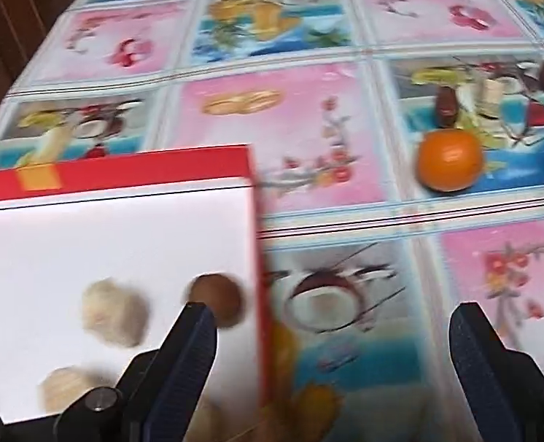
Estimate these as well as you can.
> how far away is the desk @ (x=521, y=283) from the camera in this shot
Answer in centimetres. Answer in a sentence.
The desk @ (x=521, y=283) sits about 18.0 centimeters away.
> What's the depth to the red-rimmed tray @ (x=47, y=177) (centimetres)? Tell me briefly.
Roughly 22.6 centimeters from the viewpoint.
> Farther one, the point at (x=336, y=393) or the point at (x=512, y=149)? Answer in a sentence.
The farther one is the point at (x=512, y=149).
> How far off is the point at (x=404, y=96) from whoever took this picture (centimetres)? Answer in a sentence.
The camera is 26.6 centimeters from the point at (x=404, y=96).
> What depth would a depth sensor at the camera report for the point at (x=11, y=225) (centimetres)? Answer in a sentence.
That's 23.2 centimeters.
